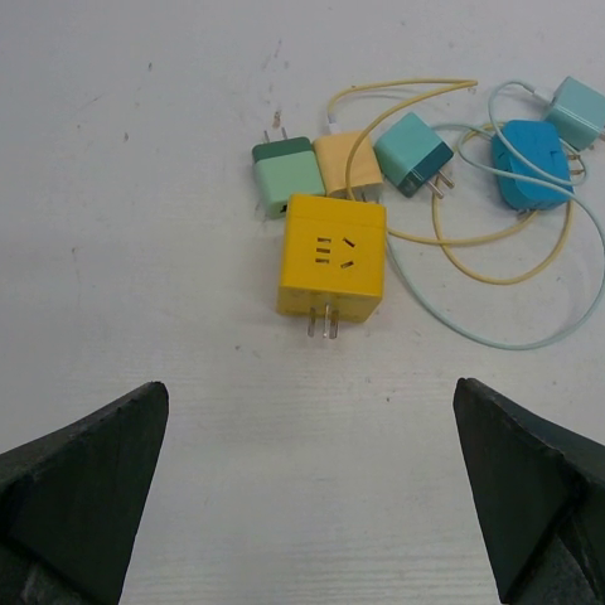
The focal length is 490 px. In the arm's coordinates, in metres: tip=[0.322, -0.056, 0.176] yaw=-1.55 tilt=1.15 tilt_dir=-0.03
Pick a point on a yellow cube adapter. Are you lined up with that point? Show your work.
Yellow cube adapter: at (333, 261)
Going straight down, the gripper lands at: (291, 425)
Gap right in the picture ~ 0.019 m
Gap up in the picture ~ 0.085 m
Picture right, in the arm's axes = (cos(yaw), sin(yaw)) = (cos(-1.55), sin(-1.55)) = (0.021, -1.000)
Picture up, in the arm's axes = (-sin(yaw), cos(yaw)) = (1.000, 0.021)
Move = gap right * picture right + gap up * picture up = 0.019 * (0.021, -1.000) + 0.085 * (1.000, 0.021) = (0.085, -0.017) m
New position = tip + move = (0.322, -0.056) + (0.085, -0.017) = (0.407, -0.073) m
Distance to move = sqrt(0.085**2 + (-0.017)**2) = 0.087 m
Lined up (within 0.02 m)? 0.087 >= 0.02, so no
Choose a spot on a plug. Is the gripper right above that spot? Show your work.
Plug: at (411, 151)
Going straight down, the gripper lands at: (291, 425)
Gap right in the picture ~ 0.077 m
Gap up in the picture ~ 0.182 m
Picture right, in the arm's axes = (cos(yaw), sin(yaw)) = (cos(-1.55), sin(-1.55)) = (0.021, -1.000)
Picture up, in the arm's axes = (-sin(yaw), cos(yaw)) = (1.000, 0.021)
Move = gap right * picture right + gap up * picture up = 0.077 * (0.021, -1.000) + 0.182 * (1.000, 0.021) = (0.184, -0.073) m
New position = tip + move = (0.322, -0.056) + (0.184, -0.073) = (0.506, -0.129) m
Distance to move = sqrt(0.184**2 + (-0.073)**2) = 0.198 m
Lined up (within 0.02 m)? 0.198 >= 0.02, so no
